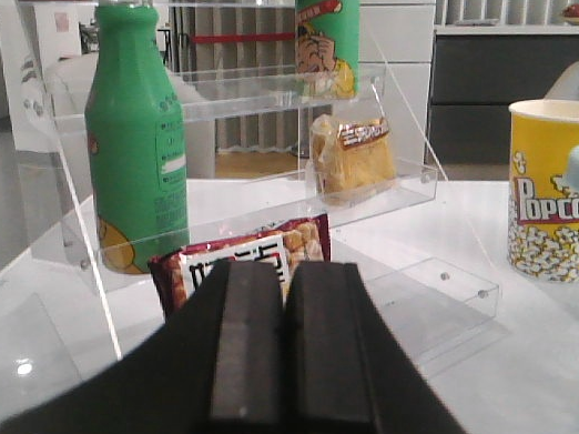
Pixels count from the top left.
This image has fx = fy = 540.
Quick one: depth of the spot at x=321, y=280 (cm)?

10.6

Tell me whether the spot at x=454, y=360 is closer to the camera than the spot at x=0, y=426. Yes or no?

no

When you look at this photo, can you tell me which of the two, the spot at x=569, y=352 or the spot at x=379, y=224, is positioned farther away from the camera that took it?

spot at x=379, y=224

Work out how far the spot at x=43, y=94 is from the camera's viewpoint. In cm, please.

39.8

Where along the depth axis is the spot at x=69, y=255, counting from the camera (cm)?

41.3

